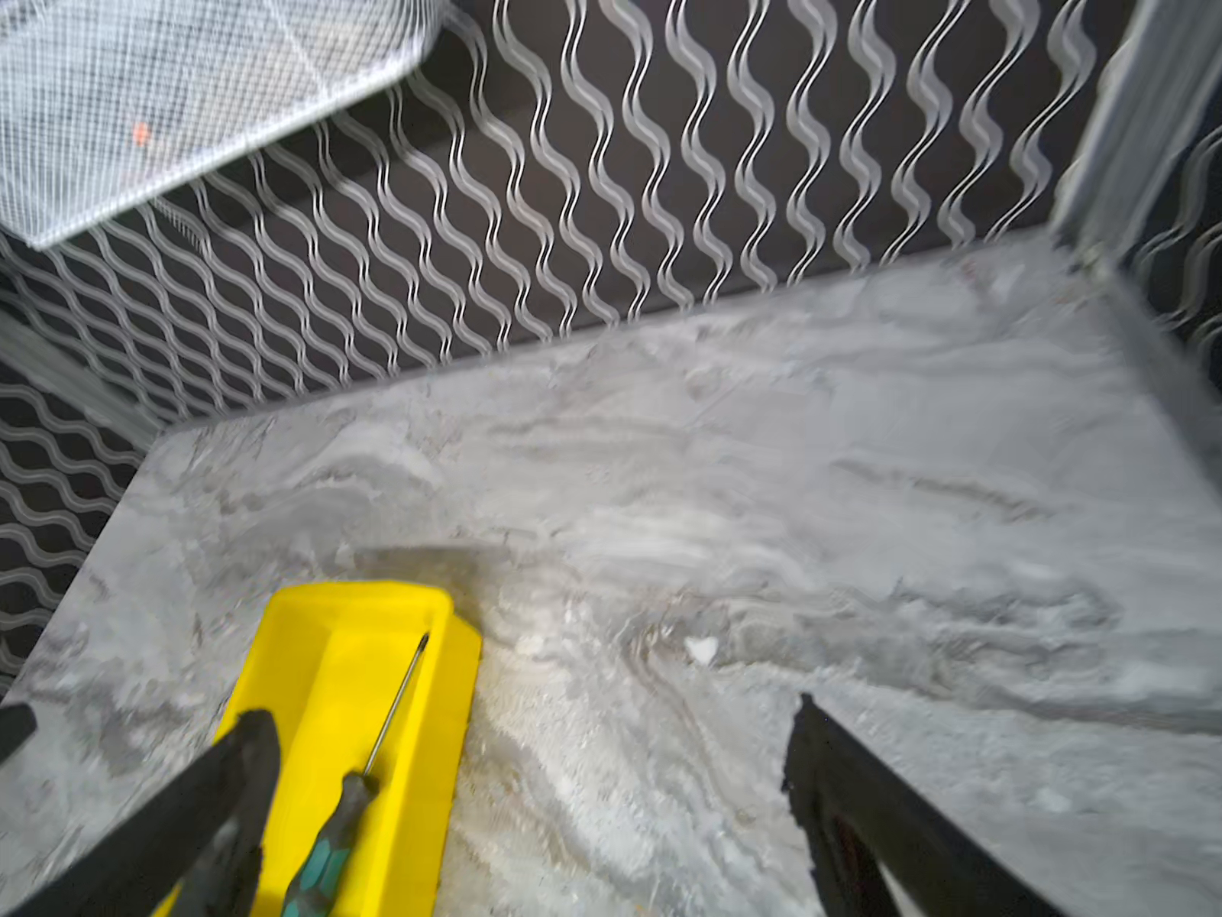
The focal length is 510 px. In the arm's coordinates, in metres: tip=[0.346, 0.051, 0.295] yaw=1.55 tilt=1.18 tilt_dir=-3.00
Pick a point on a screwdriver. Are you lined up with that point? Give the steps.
Screwdriver: pixel (313, 886)
Going straight down, the gripper lands at: (705, 842)
Gap right in the image ≈ -0.251 m
Gap up in the image ≈ -0.016 m
Image right, in the arm's axes = (cos(yaw), sin(yaw)) = (cos(1.55), sin(1.55)) = (0.021, 1.000)
Image up, in the arm's axes = (-sin(yaw), cos(yaw)) = (-1.000, 0.021)
Move = gap right × image right + gap up × image up = -0.251 × (0.021, 1.000) + (-0.016) × (-1.000, 0.021) = (0.011, -0.251) m
Goal = tip + move = (0.346, 0.051) + (0.011, -0.251) = (0.357, -0.200) m
Distance to move = √(0.011² + (-0.251)²) = 0.251 m
Lined up (within 0.02 m)? 0.251 ≥ 0.02, so no
